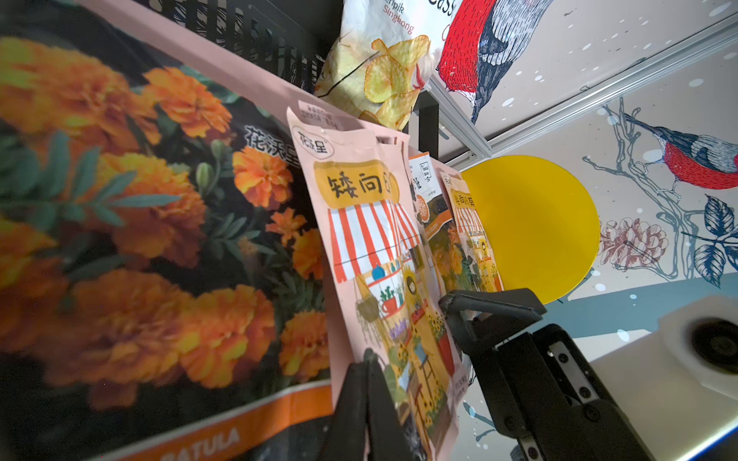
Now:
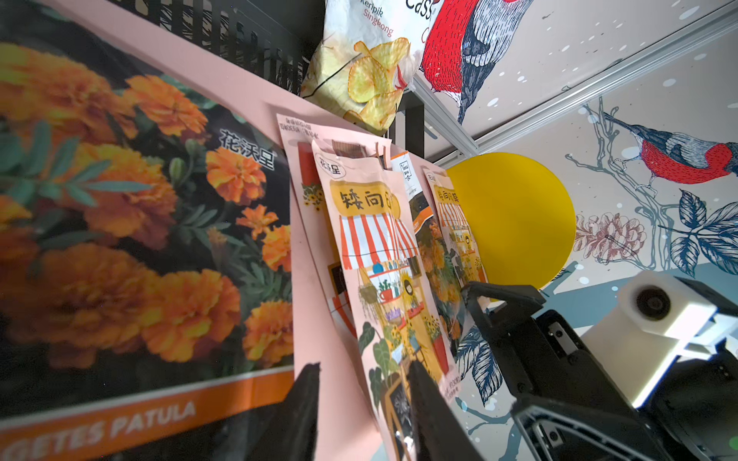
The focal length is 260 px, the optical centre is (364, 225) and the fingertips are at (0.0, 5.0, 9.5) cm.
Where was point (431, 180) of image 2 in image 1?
[448, 184]
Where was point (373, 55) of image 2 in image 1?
[391, 54]
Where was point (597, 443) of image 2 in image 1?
out of view
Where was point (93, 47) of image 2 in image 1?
[106, 37]
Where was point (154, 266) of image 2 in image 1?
[188, 287]
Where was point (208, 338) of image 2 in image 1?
[246, 359]
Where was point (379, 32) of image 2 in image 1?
[398, 29]
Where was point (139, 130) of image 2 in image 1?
[162, 134]
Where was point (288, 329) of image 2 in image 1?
[322, 341]
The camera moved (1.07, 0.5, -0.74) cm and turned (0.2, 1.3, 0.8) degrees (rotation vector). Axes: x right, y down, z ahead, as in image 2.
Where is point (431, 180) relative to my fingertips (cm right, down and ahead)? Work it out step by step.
In image 1: (448, 184)
Lens distortion: small
With the camera's turn undone = (448, 184) rotated by (-0.2, -1.3, -0.8) degrees = (441, 184)
Shift in x = 441 - 431 = 10 px
Pixels from centre = 441 - 364 = 77 px
Depth = (focal length * move right - pixels from centre * move ahead) / shift = (260 * 1.07 - 77 * (-0.74)) / 10 = (278.2 - (-56.98)) / 10 = 335.18 / 10 = 33.5 cm
Right of the camera ~ 8.7 cm
Down from the camera ~ -5.4 cm
From the fingertips = (right, down, depth) - fingertips = (8.7, -5.4, 33.5) - (0.0, 5.0, 9.5) = (8.7, -10.4, 24.0) cm
Between the fingers? no
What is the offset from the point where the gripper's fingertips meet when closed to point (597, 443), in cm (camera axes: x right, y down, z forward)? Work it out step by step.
In image 1: out of view, so can't triangulate
Depth by eye ~ 14.0 cm
Right of the camera ~ 12.6 cm
Down from the camera ~ 11.1 cm
From the fingertips = (right, down, depth) - fingertips = (12.6, 11.1, 14.0) - (0.0, 5.0, 9.5) = (12.6, 6.1, 4.5) cm
Between the fingers? no
